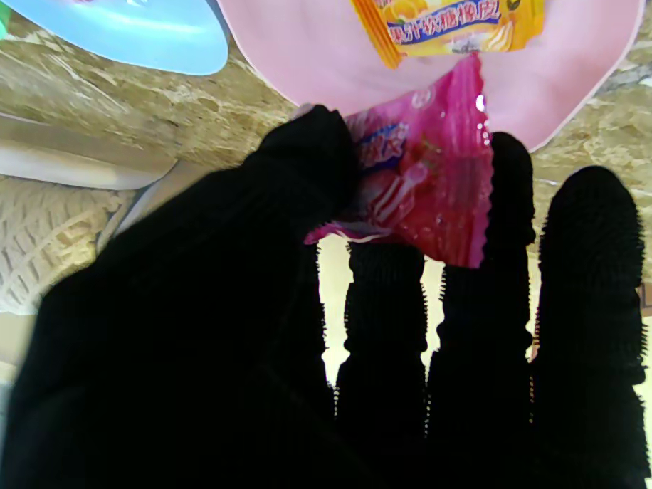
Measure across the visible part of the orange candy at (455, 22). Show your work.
Actual span ≈ 6.5 cm
Edge pixels: (361, 22), (542, 22)
Span in pixels = 542 − 361 = 181 px
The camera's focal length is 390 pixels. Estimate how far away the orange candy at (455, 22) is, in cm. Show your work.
Distance = focal length × actual span ÷ span in pixels = 390 × 6.5 ÷ 181 = 14.0 cm
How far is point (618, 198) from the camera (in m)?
0.08
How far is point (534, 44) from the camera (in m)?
0.14
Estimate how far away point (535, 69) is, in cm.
14.5
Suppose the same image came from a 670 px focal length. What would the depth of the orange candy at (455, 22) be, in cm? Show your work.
Distance = focal length × actual span ÷ span in pixels = 670 × 6.5 ÷ 181 = 24.1 cm
